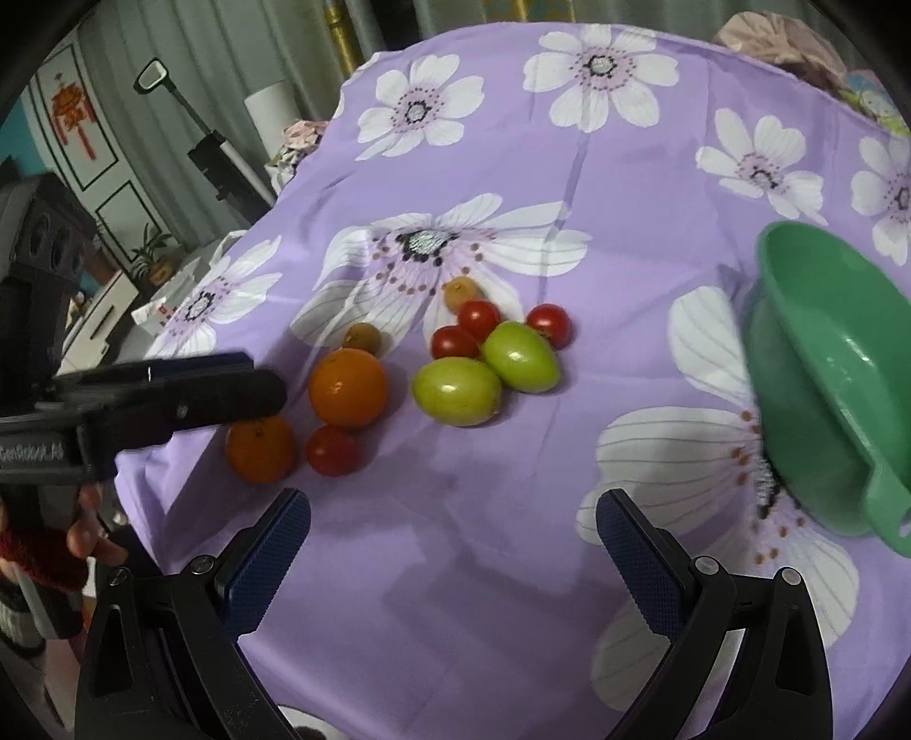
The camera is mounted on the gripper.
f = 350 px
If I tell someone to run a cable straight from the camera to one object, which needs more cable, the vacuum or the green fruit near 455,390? the vacuum
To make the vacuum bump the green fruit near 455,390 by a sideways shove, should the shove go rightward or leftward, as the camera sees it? rightward
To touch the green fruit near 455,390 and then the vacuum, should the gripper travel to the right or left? left
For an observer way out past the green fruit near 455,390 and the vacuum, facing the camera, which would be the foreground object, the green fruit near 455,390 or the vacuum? the vacuum
